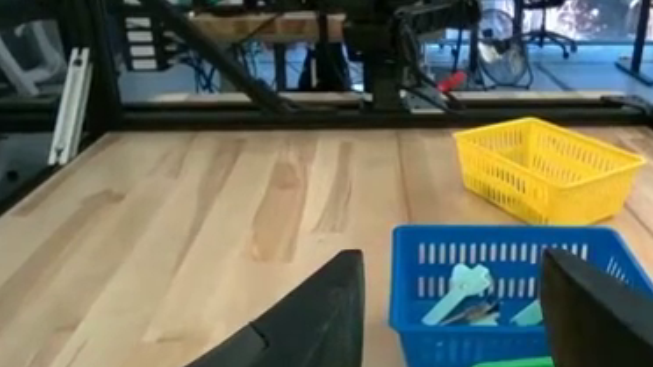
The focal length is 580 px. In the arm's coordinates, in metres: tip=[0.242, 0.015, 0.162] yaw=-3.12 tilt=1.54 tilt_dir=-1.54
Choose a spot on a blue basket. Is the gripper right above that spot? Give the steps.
Blue basket: pixel (443, 350)
Where the gripper would land: below the picture
Offset right in the picture: about 0.001 m
Offset up in the picture: about 0.154 m
Picture right, in the arm's axes = (cos(yaw), sin(yaw)) = (cos(-3.12), sin(-3.12)) = (-1.000, -0.022)
Picture up, in the arm's axes = (-sin(yaw), cos(yaw)) = (0.022, -1.000)
Move = offset right * picture right + offset up * picture up = 0.001 * (-1.000, -0.022) + 0.154 * (0.022, -1.000) = (0.002, -0.154) m
Target = tip + move = (0.242, 0.015) + (0.002, -0.154) = (0.244, -0.139) m
Length of the move = sqrt(0.002^2 + (-0.154)^2) = 0.154 m
Lined up (within 0.02 m)? 0.154 >= 0.02, so no
